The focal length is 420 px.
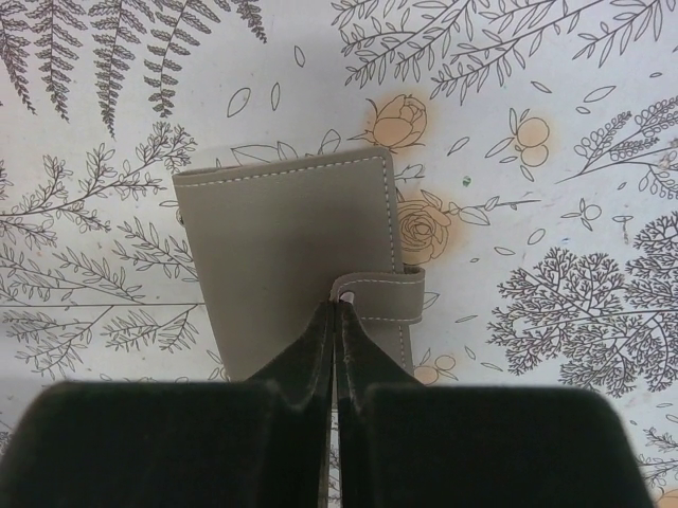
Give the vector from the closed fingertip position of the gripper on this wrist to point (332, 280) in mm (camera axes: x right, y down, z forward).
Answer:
(-1, -11, 4)

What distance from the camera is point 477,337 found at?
0.171 meters

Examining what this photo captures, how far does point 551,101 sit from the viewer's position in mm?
133

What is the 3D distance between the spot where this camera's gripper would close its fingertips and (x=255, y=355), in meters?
0.046

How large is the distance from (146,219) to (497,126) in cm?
13.6

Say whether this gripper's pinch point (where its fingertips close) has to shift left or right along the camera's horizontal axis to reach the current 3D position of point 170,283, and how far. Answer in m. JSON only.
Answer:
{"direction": "left", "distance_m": 0.071}

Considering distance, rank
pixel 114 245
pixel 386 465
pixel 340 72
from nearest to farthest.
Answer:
1. pixel 386 465
2. pixel 340 72
3. pixel 114 245

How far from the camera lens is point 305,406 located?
4.3 cm

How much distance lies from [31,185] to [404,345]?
16.4cm

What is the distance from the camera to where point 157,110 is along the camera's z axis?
0.147 meters

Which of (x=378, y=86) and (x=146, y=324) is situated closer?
(x=378, y=86)

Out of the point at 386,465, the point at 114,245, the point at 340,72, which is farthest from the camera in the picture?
the point at 114,245

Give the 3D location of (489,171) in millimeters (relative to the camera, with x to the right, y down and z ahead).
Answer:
(52, -30, 144)

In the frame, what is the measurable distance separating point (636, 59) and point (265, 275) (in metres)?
0.140

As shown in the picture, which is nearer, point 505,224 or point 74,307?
point 505,224

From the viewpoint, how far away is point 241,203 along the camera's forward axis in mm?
149

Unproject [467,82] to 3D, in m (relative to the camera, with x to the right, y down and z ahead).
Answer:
(0.041, -0.057, 0.133)

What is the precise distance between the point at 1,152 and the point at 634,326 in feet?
0.844

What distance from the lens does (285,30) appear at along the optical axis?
5.22 inches

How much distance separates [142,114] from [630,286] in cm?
19.2

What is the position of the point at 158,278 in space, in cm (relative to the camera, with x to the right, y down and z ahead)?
(-7.7, 0.9, 17.6)

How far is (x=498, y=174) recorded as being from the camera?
144mm

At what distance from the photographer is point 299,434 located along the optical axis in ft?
0.154

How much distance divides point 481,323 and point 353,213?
0.237 ft

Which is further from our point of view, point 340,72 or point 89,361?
point 89,361

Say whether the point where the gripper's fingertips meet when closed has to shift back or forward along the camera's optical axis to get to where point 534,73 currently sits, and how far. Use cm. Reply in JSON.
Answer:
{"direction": "back", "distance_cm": 1.9}

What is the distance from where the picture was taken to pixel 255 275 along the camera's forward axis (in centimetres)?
15.7
